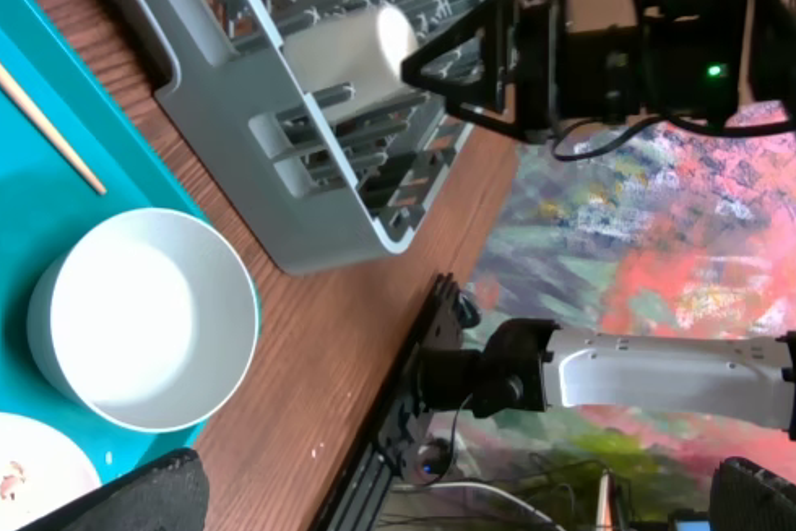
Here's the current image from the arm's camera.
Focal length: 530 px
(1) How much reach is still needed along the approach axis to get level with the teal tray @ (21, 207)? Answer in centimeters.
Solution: About 18.5 cm.
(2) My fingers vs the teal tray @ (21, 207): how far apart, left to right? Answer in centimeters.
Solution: Approximately 22.3 cm left.
